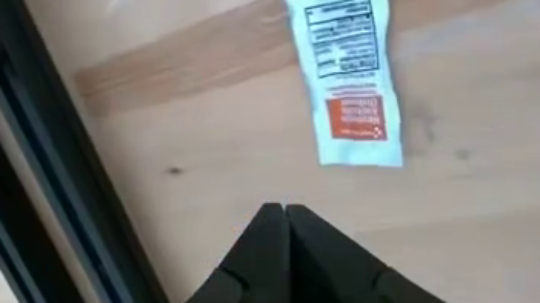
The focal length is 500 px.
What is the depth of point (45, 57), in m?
0.206
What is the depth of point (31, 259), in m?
0.240
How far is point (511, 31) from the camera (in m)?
0.144
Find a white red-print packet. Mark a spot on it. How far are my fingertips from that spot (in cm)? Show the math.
Where the fingertips would meet: at (281, 221), depth ≈ 11.0 cm
White red-print packet: at (339, 11), depth ≈ 16.0 cm
Ahead = object depth - fingertip depth = 16.0 - 11.0 = 5.0 cm
Right of the fingertips ≈ 2.3 cm
Down from the fingertips ≈ -5.9 cm
Total distance = √(ahead² + right² + down²) = √(5.0² + 2.3² + (-5.9)²) = 8.1 cm
